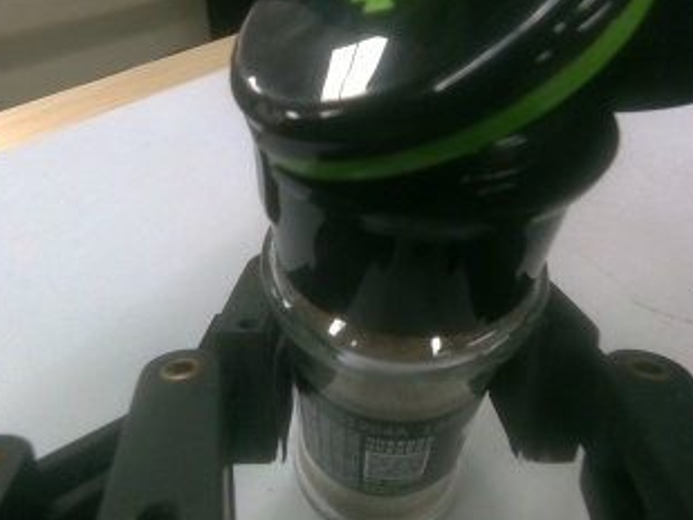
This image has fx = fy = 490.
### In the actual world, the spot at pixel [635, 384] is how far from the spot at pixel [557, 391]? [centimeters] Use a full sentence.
The direct distance between the spot at pixel [635, 384] and the spot at pixel [557, 391] works out to 1.1 centimeters.

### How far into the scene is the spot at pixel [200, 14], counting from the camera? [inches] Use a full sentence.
In this image, the depth of the spot at pixel [200, 14] is roughly 57.1 inches.

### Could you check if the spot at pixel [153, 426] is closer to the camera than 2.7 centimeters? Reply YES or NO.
NO

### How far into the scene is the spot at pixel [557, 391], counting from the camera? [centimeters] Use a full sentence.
Looking through the camera, the spot at pixel [557, 391] is about 7.0 centimeters away.

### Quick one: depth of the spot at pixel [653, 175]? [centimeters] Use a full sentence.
The camera is separated from the spot at pixel [653, 175] by 23.6 centimeters.

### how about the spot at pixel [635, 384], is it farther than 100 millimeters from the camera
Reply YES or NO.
NO

